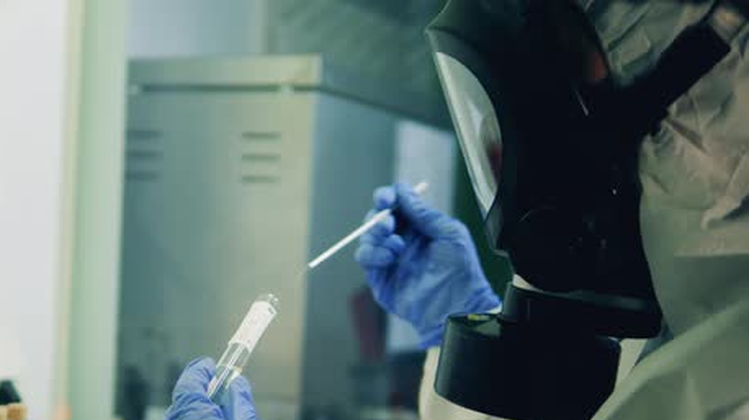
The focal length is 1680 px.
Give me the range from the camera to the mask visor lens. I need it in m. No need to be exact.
1.2 m
